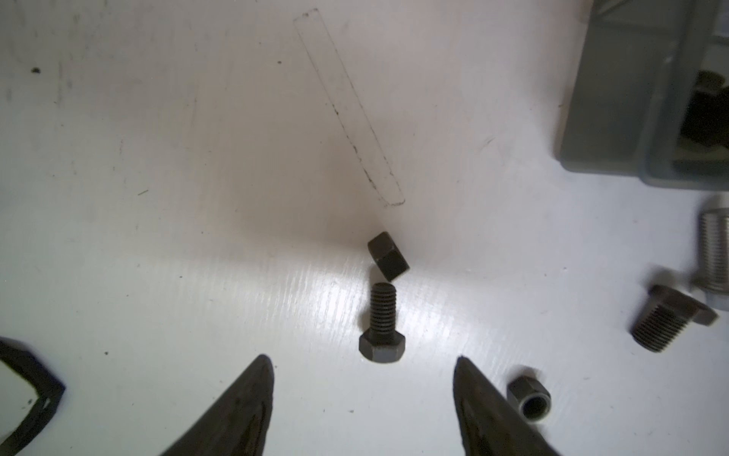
Which direction, left or right in the image, do you nudge the black hex fastener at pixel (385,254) to move it farther from the black nut at pixel (527,395)?
[A] left
[B] right
[A]
Which side of the black nut at pixel (527,395), left or right from the camera's view, can a gripper come in from sideways with no risk of bumping the black hex fastener?
[A] left
[B] right
[B]
